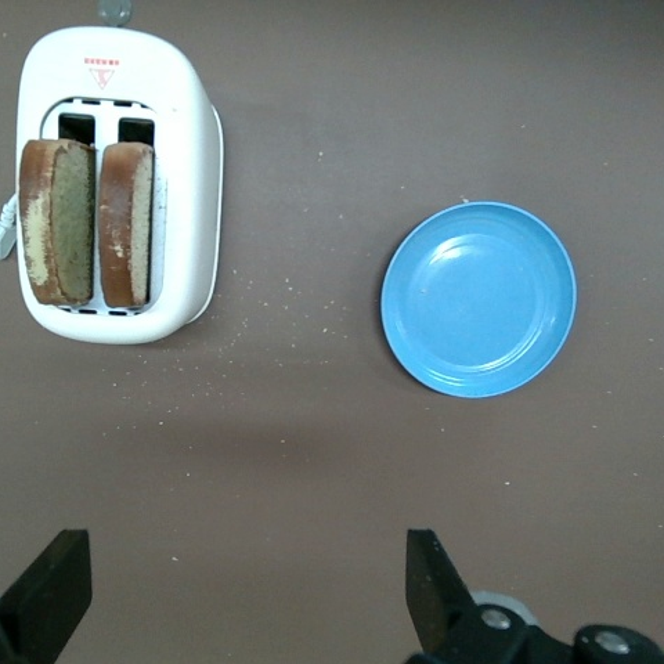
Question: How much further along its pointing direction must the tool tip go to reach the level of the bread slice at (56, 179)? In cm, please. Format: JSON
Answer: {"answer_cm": 16.1}

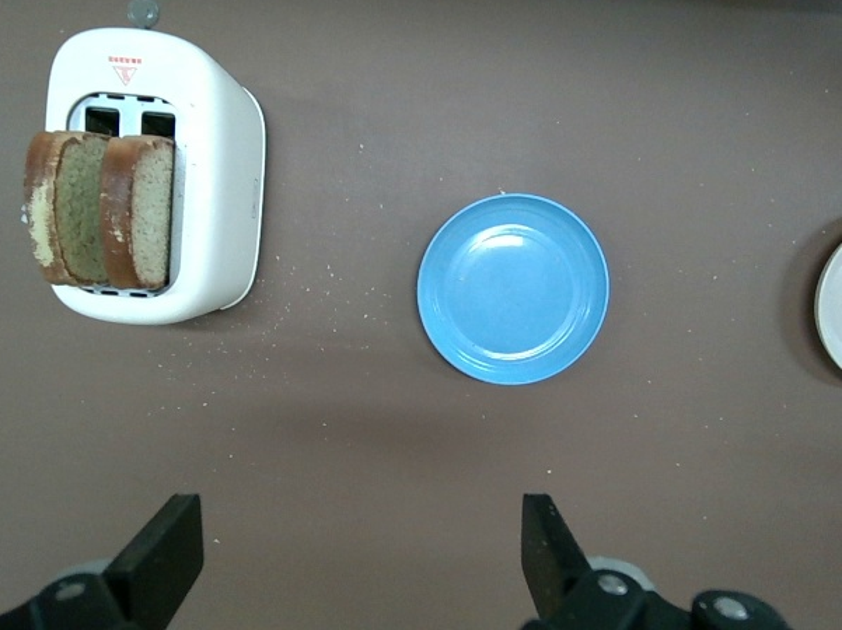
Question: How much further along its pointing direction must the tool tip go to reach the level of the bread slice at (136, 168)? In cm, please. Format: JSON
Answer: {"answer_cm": 18.6}

